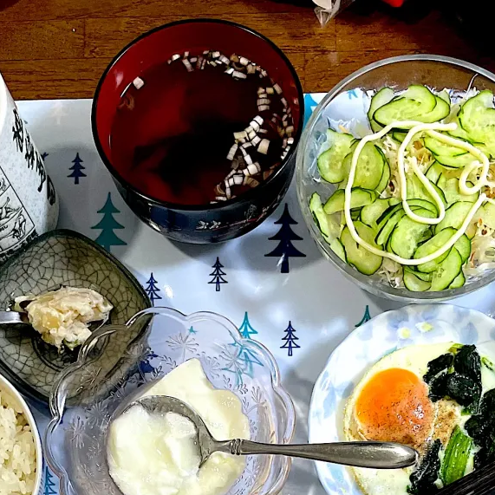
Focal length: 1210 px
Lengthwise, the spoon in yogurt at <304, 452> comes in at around 0.138 metres.
